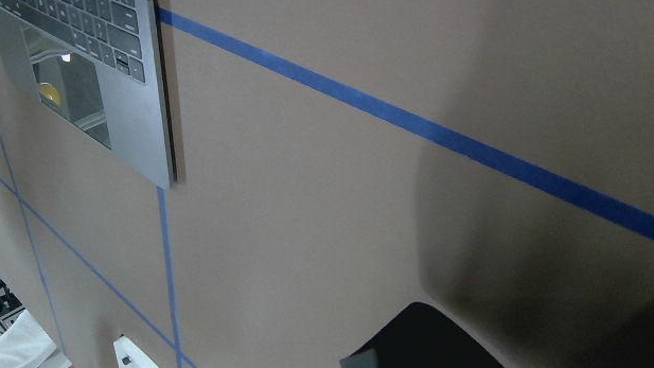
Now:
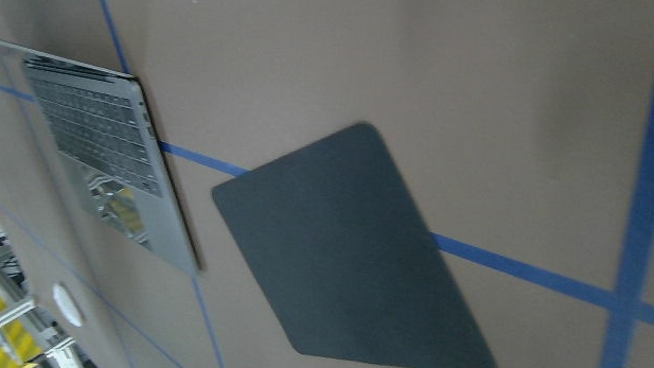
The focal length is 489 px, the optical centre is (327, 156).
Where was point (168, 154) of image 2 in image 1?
[165, 26]
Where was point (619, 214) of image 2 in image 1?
out of view
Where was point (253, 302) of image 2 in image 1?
[243, 229]
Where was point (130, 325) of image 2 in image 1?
[49, 228]
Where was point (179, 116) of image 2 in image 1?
out of view
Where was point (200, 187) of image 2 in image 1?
[207, 76]
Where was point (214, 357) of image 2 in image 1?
[161, 281]
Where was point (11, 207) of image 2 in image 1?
out of view
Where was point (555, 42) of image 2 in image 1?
out of view
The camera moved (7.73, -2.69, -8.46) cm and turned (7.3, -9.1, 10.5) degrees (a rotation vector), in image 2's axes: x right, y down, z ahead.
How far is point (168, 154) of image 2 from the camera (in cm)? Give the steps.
Match in image 1: (165, 26)
Lens distortion: small
With the camera's turn undone = (165, 26) rotated by (-7.3, 9.1, -10.5) degrees = (236, 117)
Shift in x = 236 - 168 = 68 px
Pixels from centre = 236 - 327 = -91 px
Depth = (focal length * move right - pixels from centre * move ahead) / shift = (489 * 7.73 - (-91) * (-8.46)) / 68 = (3779.97 - 769.86) / 68 = 3010.11 / 68 = 44.3 cm
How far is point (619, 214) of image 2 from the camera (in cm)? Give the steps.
Match in image 1: out of view, so can't triangulate
Estimated depth: about 18.5 cm
